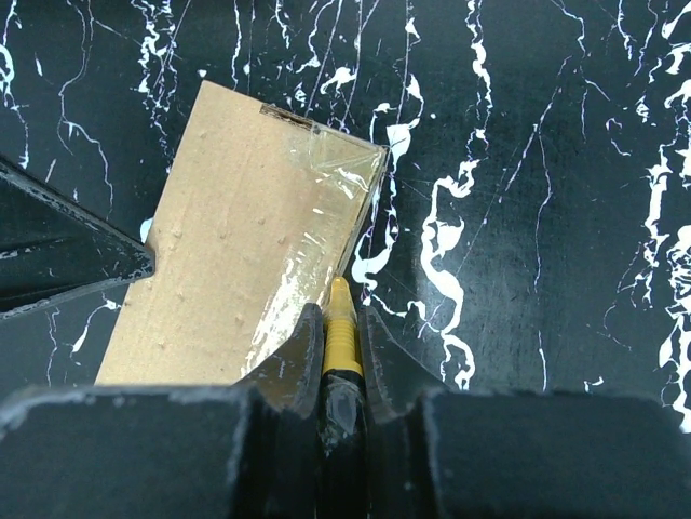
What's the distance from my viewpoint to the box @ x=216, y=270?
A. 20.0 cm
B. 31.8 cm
A
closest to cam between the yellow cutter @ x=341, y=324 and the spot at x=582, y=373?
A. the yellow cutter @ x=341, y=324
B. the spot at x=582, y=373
A
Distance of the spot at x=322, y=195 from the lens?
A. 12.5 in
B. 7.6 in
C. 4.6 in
B
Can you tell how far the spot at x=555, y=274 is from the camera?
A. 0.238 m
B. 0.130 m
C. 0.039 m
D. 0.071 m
A
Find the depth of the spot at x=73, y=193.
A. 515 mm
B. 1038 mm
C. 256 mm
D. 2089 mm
C
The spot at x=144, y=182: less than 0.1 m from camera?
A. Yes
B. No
B
